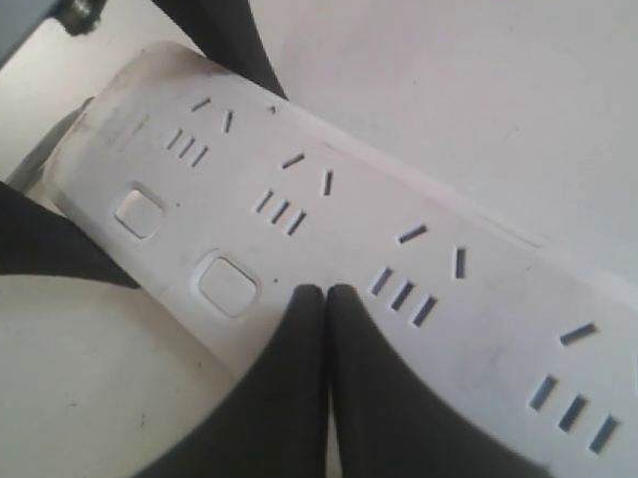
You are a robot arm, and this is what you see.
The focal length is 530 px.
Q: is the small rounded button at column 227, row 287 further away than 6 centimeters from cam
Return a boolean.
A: True
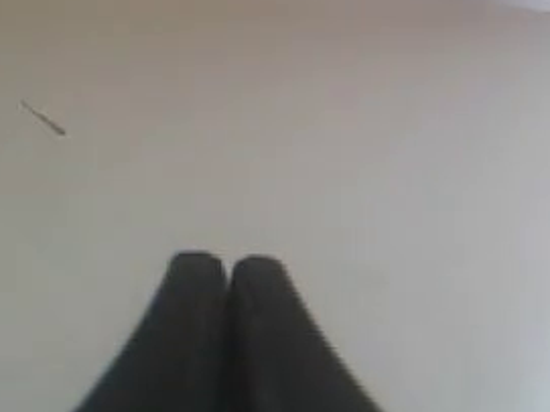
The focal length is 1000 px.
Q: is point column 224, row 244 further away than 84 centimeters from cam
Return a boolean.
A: False
